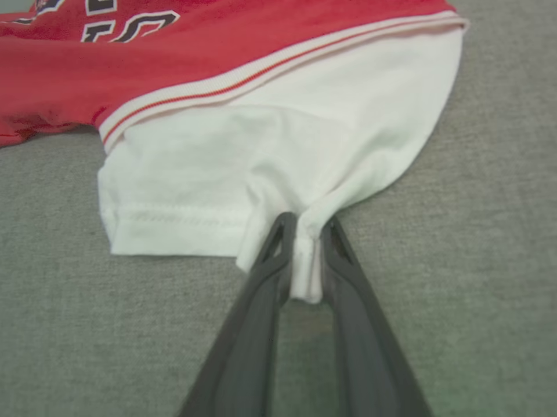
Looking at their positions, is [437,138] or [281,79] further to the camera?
[281,79]

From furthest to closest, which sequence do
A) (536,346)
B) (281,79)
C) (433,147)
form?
(281,79), (433,147), (536,346)

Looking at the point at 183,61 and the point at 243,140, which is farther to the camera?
the point at 183,61

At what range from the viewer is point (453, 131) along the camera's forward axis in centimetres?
9.9

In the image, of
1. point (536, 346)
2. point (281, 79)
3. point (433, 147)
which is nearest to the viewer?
point (536, 346)

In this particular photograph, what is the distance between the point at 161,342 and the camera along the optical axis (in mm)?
102

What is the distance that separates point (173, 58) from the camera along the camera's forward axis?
13.7 centimetres

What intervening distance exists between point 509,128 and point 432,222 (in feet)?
0.16

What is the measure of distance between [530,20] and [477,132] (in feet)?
0.23

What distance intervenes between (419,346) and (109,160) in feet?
0.43

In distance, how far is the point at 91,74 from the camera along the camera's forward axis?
0.478ft

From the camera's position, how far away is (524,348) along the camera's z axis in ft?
0.24

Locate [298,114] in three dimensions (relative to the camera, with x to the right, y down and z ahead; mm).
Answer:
(8, -37, 109)

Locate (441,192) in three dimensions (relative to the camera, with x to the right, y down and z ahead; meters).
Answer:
(0.056, -0.006, 0.092)

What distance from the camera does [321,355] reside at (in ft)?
0.28

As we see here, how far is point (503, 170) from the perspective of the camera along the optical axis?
0.292ft

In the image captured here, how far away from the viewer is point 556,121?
0.09 m

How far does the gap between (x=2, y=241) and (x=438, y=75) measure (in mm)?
205

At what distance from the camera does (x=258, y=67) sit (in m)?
0.12

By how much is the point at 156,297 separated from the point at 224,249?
0.03 meters

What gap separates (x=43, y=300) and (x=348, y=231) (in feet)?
0.41

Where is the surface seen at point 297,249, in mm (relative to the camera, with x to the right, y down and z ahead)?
(6, 13, 91)

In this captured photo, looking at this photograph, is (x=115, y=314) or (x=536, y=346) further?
(x=115, y=314)
